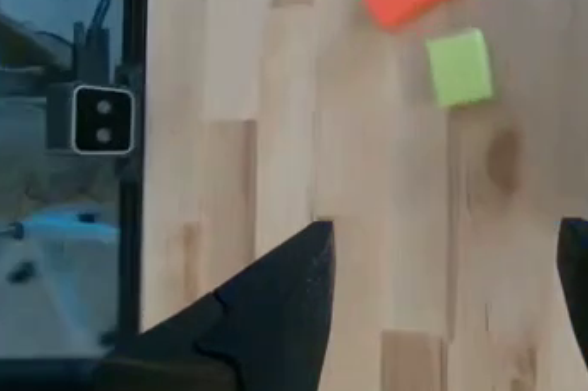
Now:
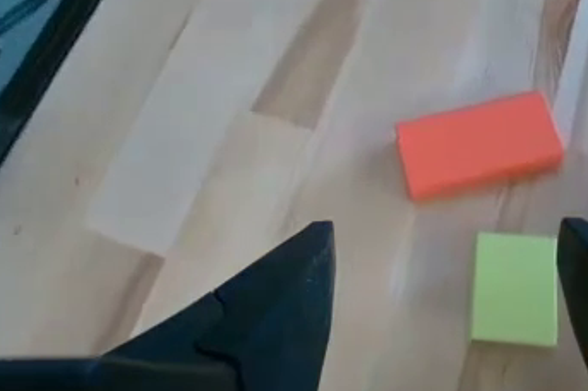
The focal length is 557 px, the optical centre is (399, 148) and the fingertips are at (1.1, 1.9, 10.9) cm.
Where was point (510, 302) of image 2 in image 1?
[460, 79]
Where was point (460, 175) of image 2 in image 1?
[412, 5]
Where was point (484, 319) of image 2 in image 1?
[446, 95]
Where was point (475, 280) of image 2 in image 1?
[433, 73]
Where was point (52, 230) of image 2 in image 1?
[190, 126]
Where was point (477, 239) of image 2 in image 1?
[428, 47]
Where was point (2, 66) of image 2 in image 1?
[114, 36]
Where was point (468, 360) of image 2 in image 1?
[449, 121]
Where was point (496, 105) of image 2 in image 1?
out of view
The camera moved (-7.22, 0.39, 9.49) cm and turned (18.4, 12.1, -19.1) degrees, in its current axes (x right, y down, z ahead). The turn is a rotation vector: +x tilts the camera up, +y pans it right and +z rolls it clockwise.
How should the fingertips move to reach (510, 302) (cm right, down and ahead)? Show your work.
In image 1: (460, 79)
Lens distortion: small
Corrected for the turn = (460, 79) rotated by (-18.4, -12.1, 19.1) degrees = (332, 261)
Parallax in x = 332 - 510 = -178 px
Pixels from centre = 332 - 399 = -67 px
Depth = (focal length · move right - pixels from centre · move ahead) / parallax = (557 · (-7.22) - (-67) · 9.49) / (-178) = (-4021.54 - (-635.83)) / (-178) = -3385.71 / (-178) = 19.0 cm
Right of the camera = (x - centre x) · depth / focal length = (510 - 399) · 19.0 / 557 = 3.8 cm
Down from the camera = (y - centre y) · depth / focal length = (302 - 148) · 19.0 / 557 = 5.3 cm
From the fingertips = (right, down, depth) - fingertips = (3.8, 5.3, 19.0) - (1.1, 1.9, 10.9) = (2.7, 3.4, 8.1) cm
Between the fingers? no
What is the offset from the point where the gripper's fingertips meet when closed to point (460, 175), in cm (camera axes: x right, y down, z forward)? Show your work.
In image 1: (412, 5)
Lens distortion: small
Corrected for the turn = (412, 5) rotated by (-18.4, -12.1, 19.1) degrees = (312, 176)
Parallax in x = 312 - 460 = -148 px
Pixels from centre = 312 - 399 = -87 px
Depth = (focal length · move right - pixels from centre · move ahead) / parallax = (557 · (-7.22) - (-87) · 9.49) / (-148) = (-4021.54 - (-825.63)) / (-148) = -3195.91 / (-148) = 21.6 cm
Right of the camera = (x - centre x) · depth / focal length = (460 - 399) · 21.6 / 557 = 2.4 cm
Down from the camera = (y - centre y) · depth / focal length = (175 - 148) · 21.6 / 557 = 1.0 cm
From the fingertips = (right, down, depth) - fingertips = (2.4, 1.0, 21.6) - (1.1, 1.9, 10.9) = (1.3, -0.9, 10.7) cm
Between the fingers? no
